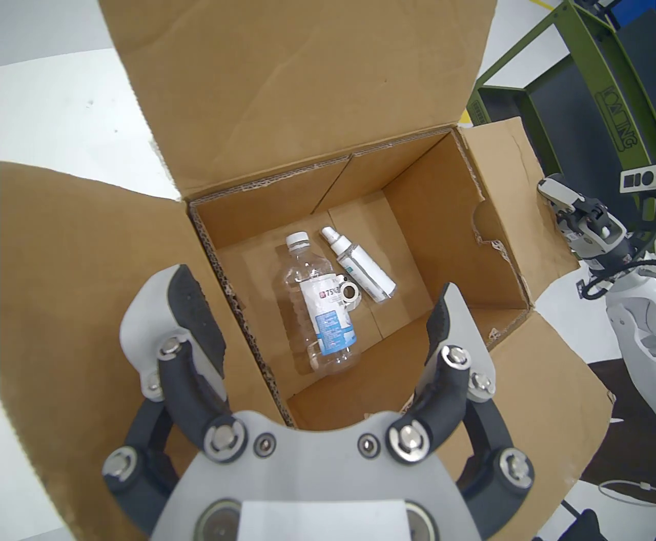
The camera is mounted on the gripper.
Edge to edge, how wide is the blue-and-white label? In centimetres, please.
=> 4.4
How much distance separates the camera from the brown corrugated cardboard box? In centimetres, please.
=> 17.9
Along its longest axis, how long is the blue-and-white label? In centimetres, please.
=> 9.0
What distance is the blue-and-white label from the camera at? In centimetres, please.
=> 29.4
